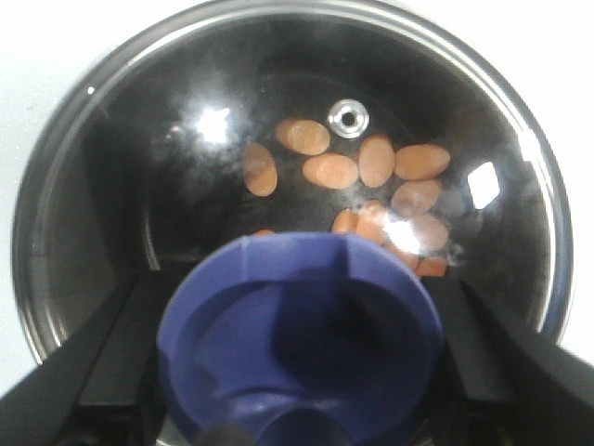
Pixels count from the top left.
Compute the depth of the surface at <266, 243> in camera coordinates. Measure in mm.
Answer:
82 mm
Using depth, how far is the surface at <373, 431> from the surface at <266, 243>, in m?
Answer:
0.041 m
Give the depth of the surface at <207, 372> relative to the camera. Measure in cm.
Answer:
9.0 cm
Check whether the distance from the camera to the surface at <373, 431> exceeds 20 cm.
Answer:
No
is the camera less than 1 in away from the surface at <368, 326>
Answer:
No
